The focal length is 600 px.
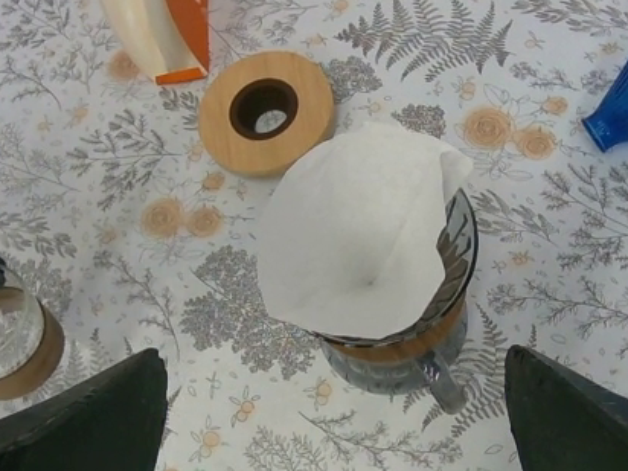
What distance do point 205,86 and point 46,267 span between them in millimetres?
221

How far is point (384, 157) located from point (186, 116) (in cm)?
31.9

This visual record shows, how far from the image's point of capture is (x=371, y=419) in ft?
1.397

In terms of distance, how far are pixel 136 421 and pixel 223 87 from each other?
1.482ft

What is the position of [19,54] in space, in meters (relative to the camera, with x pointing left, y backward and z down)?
(0.310, -0.657, -0.190)

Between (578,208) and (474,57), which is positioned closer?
(578,208)

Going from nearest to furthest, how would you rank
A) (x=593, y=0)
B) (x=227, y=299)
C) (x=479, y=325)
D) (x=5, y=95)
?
(x=479, y=325) < (x=227, y=299) < (x=593, y=0) < (x=5, y=95)

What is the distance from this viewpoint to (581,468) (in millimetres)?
98

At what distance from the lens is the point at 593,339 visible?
0.412 meters

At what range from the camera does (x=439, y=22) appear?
551mm

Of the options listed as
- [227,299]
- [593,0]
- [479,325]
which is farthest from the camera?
[593,0]

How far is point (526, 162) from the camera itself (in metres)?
0.478

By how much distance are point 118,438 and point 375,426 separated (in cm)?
33.4

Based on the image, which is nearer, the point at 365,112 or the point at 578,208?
the point at 578,208

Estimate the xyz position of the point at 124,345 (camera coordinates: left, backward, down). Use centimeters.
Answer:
(15.7, -49.5, 9.1)

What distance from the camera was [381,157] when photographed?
0.995ft

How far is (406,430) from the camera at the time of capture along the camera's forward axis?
1.368 feet

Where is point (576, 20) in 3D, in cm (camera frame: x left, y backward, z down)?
(-22.7, -51.9, -18.5)

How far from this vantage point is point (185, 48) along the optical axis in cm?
56.4

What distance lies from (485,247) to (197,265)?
23.7 centimetres

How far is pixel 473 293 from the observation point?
44.6cm

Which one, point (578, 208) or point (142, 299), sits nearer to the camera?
point (578, 208)

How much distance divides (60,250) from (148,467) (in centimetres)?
45.8
